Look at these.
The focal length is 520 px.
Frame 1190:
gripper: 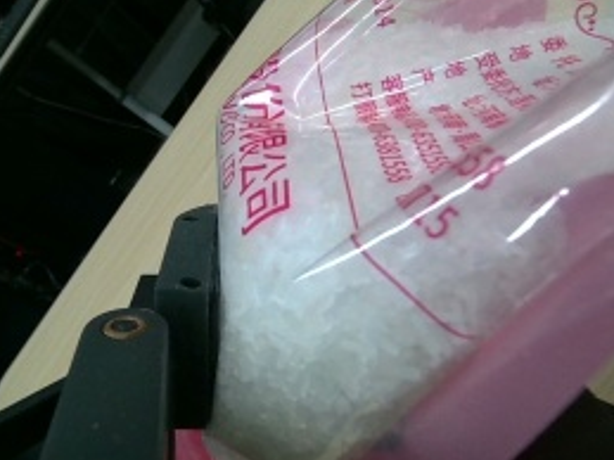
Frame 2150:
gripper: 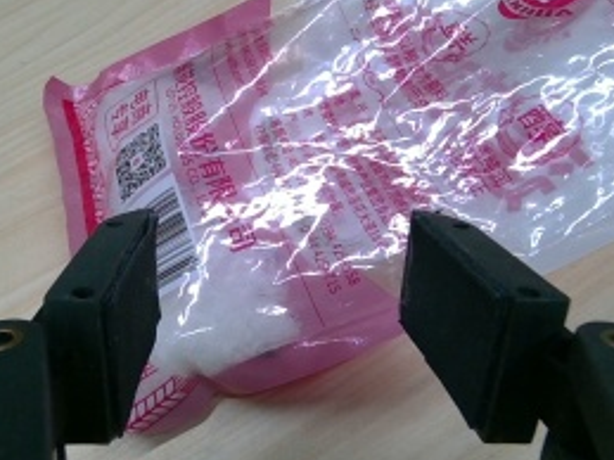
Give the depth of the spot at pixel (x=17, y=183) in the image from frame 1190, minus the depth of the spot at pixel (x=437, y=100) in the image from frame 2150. 150.6 cm
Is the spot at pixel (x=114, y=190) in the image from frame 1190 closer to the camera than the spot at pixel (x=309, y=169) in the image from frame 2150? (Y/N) N
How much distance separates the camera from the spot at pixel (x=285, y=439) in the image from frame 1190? 6.7 cm
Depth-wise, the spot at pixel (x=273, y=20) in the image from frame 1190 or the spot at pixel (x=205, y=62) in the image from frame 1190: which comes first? the spot at pixel (x=273, y=20) in the image from frame 1190
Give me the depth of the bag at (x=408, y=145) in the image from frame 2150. 15.1 cm
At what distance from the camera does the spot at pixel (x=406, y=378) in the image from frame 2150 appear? 15.0 cm
